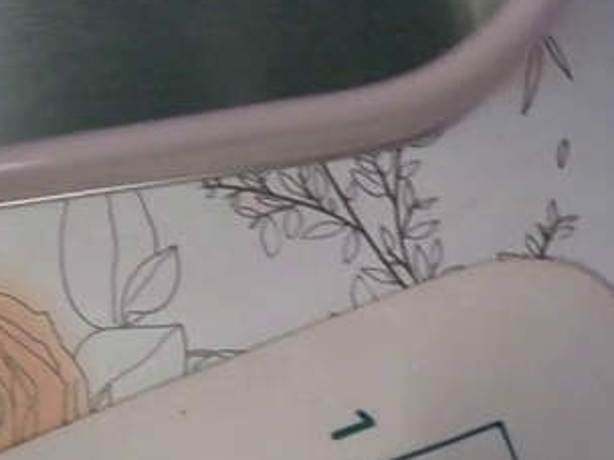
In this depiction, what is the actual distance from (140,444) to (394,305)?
0.041m

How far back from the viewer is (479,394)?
0.379 feet

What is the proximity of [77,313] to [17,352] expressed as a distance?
11 millimetres

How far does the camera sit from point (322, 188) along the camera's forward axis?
11.7 centimetres

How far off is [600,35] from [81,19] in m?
0.066

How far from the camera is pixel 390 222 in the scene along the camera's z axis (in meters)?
0.117

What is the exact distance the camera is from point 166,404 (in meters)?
0.121

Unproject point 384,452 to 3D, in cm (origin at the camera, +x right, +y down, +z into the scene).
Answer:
(1.1, 3.1, 11.8)

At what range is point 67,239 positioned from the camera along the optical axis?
0.122 m

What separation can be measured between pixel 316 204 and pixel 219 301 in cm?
1.9

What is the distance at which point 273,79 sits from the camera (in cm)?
11.3

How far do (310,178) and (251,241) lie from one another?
0.012 metres

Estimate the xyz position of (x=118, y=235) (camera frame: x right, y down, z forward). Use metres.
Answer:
(-0.026, 0.001, 0.121)

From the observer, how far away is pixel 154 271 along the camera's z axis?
0.121m

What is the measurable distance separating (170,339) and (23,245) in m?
0.024

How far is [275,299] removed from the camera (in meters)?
0.119

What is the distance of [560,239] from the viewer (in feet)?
0.374

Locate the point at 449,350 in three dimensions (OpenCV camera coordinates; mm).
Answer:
(19, 16, 116)
